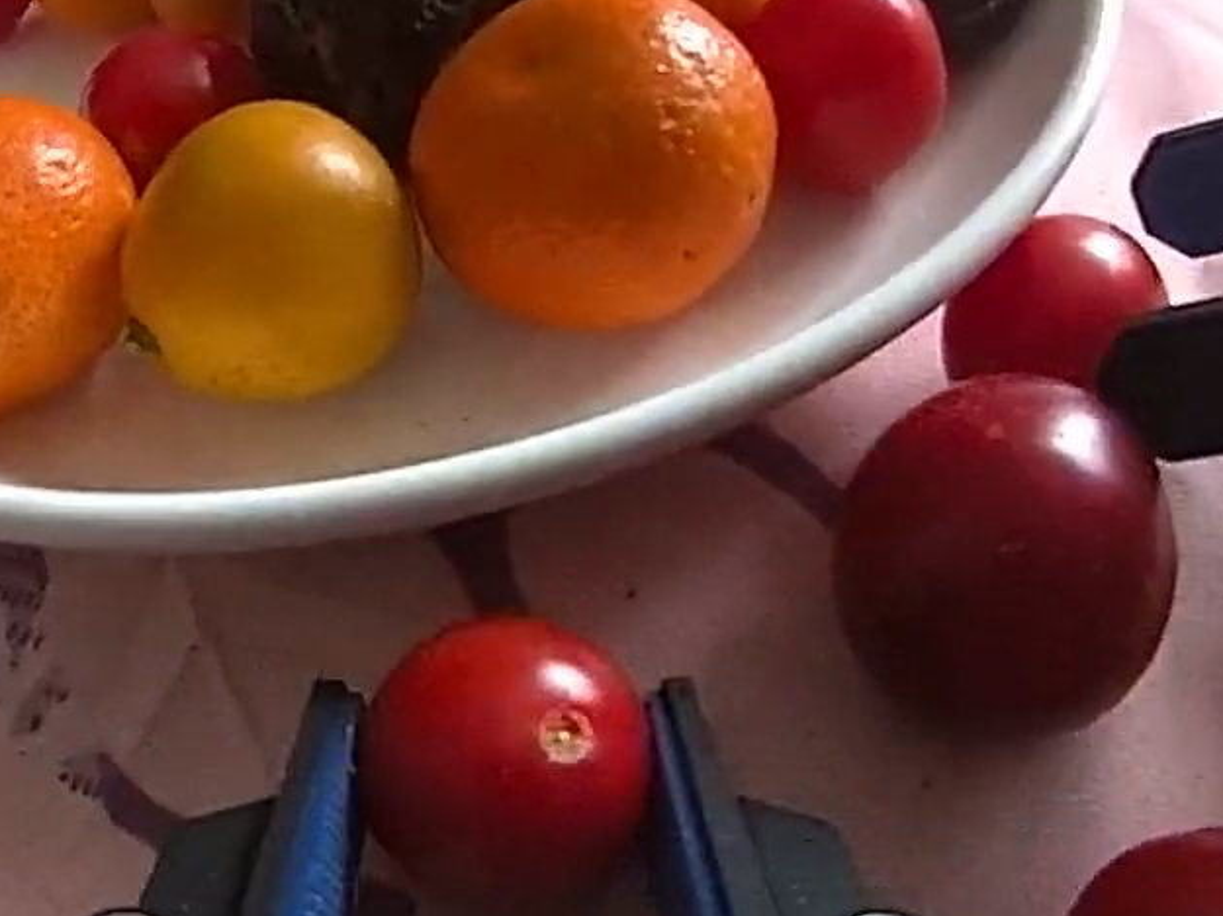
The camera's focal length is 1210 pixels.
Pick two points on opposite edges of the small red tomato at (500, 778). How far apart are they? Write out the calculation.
Real size ~ 2.8 cm
Opposite edges: (476, 901), (533, 619)
Size in pixels = sqrt((533 - 476)**2 + (901 - 619)**2) = 288 px
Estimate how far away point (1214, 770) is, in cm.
11.6
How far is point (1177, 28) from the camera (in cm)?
19.4
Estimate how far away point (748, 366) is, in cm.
11.8
